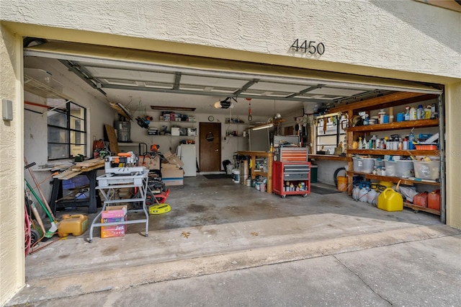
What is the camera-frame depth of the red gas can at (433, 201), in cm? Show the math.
Opposite edges: (436, 189), (436, 210)
Actual span across the view: about 35.7 cm
Apparent span = 210 - 189 = 21 px
Focal length: about 210 px
Distance = focal length * actual span / apparent span = 210 * 35.7 / 21 = 357.0 cm
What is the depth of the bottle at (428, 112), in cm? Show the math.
Opposite edges: (427, 105), (427, 119)
Actual span across the view: about 23.5 cm
Apparent span = 119 - 105 = 14 px
Distance = focal length * actual span / apparent span = 210 * 23.5 / 14 = 352.5 cm
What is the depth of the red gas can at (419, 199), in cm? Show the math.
Opposite edges: (423, 192), (423, 207)
Actual span across the view: about 27.9 cm
Apparent span = 207 - 192 = 15 px
Distance = focal length * actual span / apparent span = 210 * 27.9 / 15 = 390.6 cm
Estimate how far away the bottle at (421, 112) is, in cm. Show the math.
Opposite edges: (420, 104), (420, 119)
Actual span across the view: about 26.5 cm
Apparent span = 119 - 104 = 15 px
Distance = focal length * actual span / apparent span = 210 * 26.5 / 15 = 371.0 cm
